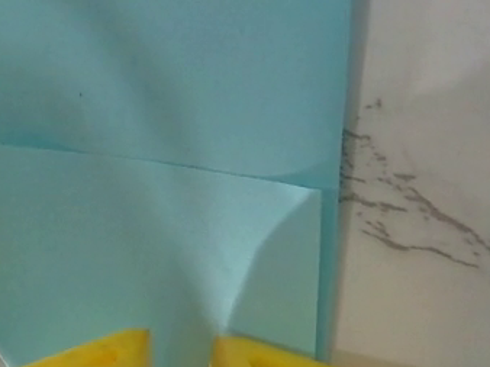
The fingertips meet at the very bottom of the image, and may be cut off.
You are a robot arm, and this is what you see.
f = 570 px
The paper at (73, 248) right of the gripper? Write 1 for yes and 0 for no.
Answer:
0
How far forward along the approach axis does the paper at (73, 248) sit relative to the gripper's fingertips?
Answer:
~17 millimetres
